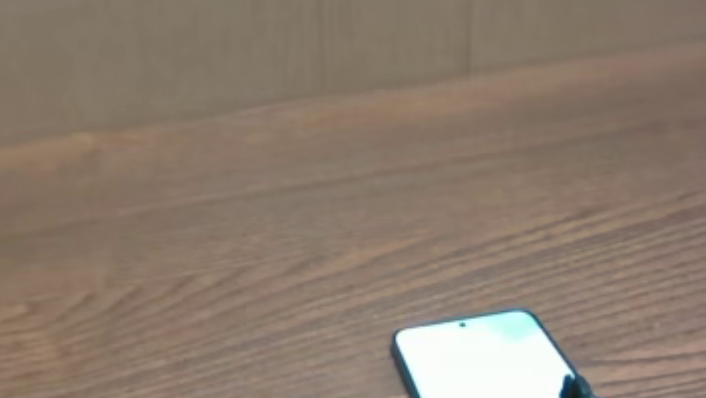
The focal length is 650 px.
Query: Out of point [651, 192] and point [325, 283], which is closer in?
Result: Point [325, 283]
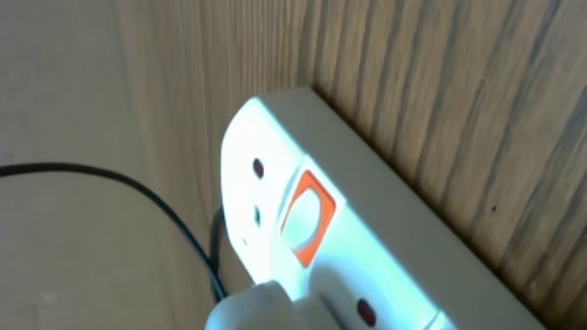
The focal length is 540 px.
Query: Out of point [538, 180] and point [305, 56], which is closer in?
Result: Point [538, 180]
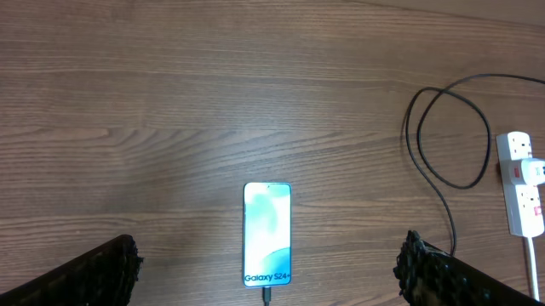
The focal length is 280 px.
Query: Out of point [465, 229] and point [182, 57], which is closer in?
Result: Point [182, 57]
